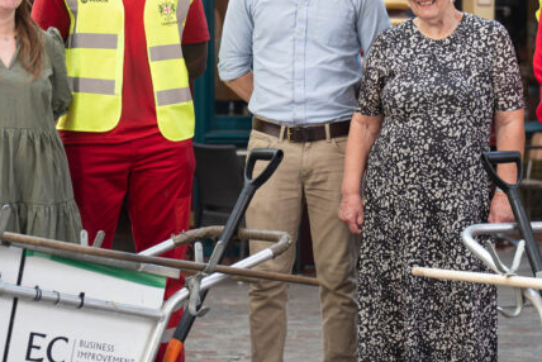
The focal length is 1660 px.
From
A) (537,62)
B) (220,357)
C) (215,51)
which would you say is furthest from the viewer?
(215,51)

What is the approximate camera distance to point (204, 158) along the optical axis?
1035 cm

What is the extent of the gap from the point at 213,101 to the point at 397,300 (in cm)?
582

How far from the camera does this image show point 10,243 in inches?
190

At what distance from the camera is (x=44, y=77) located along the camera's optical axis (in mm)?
5629

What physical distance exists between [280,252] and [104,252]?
984mm

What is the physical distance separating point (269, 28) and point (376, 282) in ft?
3.49

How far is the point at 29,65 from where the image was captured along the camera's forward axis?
5.60 metres

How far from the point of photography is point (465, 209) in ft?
19.3

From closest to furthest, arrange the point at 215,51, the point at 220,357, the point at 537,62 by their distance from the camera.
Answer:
the point at 537,62, the point at 220,357, the point at 215,51

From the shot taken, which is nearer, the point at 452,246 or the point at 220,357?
the point at 452,246

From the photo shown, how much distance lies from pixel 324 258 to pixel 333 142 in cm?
44

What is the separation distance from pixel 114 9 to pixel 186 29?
44 centimetres

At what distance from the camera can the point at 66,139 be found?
6.23m

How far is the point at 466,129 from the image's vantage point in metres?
5.88

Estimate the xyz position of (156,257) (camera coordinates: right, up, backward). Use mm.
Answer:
(-349, -233, -5098)

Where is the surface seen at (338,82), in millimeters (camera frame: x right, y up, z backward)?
(258, 373, -6301)

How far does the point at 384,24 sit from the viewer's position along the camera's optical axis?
6370 millimetres

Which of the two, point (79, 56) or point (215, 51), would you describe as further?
point (215, 51)

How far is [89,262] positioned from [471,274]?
1144mm

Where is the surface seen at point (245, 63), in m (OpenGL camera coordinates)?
(-0.10, 0.46, -6.49)

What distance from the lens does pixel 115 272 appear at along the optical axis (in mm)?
5056
